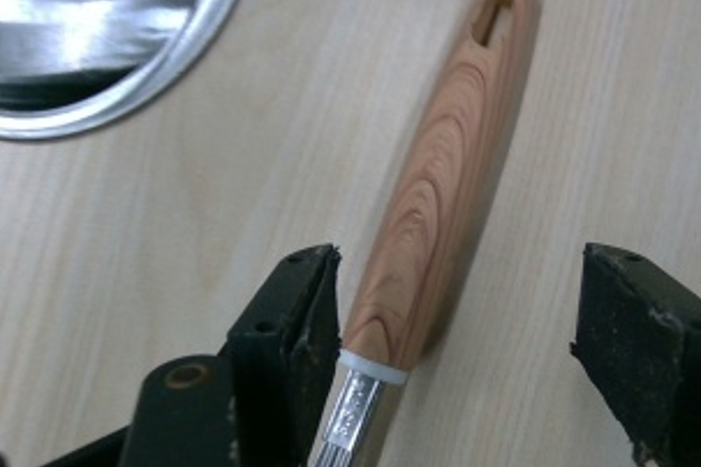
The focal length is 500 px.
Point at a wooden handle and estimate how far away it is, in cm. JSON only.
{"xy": [426, 225], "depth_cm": 14.6}
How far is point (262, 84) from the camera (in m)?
0.16
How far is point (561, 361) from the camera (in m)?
0.15
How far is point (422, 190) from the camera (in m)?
0.15
